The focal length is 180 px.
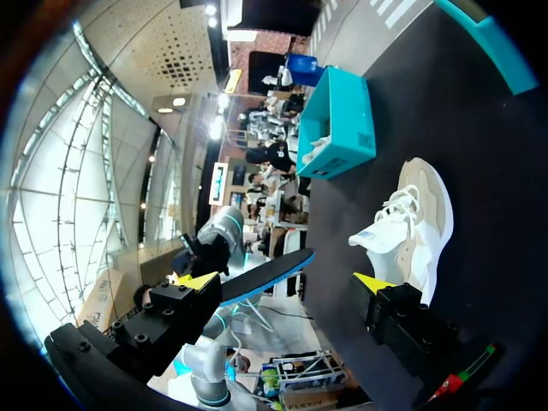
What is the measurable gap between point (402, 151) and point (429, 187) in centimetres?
16.1

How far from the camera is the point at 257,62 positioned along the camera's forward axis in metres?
4.278

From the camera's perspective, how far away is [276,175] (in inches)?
135.76

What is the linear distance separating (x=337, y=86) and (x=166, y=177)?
6.654 m

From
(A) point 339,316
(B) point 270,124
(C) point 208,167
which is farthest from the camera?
(C) point 208,167

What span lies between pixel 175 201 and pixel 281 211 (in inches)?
196.55

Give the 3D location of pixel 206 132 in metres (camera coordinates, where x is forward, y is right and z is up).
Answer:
(5.743, -2.921, 2.887)

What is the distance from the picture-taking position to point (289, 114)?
422.0cm

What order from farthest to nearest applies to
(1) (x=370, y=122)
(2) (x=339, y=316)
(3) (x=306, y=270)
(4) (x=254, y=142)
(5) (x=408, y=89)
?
(4) (x=254, y=142)
(3) (x=306, y=270)
(2) (x=339, y=316)
(1) (x=370, y=122)
(5) (x=408, y=89)

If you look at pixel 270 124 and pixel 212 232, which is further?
pixel 270 124

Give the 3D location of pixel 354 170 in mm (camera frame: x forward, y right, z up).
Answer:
(551, 222, 130)

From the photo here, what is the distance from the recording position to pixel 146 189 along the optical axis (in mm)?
4452

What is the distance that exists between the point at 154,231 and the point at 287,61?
605.0 centimetres

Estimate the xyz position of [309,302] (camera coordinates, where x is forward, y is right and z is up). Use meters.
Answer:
(0.818, 0.118, -0.462)

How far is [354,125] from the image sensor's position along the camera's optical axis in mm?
421

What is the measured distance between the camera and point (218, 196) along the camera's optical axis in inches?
249.55

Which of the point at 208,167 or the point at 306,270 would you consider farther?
the point at 208,167

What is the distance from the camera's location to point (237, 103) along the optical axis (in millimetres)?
5219

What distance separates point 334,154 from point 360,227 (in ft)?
0.724

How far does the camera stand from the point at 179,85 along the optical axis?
445.3 centimetres

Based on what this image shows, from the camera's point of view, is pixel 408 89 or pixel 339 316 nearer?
pixel 408 89

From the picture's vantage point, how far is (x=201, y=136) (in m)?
5.737

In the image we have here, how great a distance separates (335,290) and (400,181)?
0.465 meters
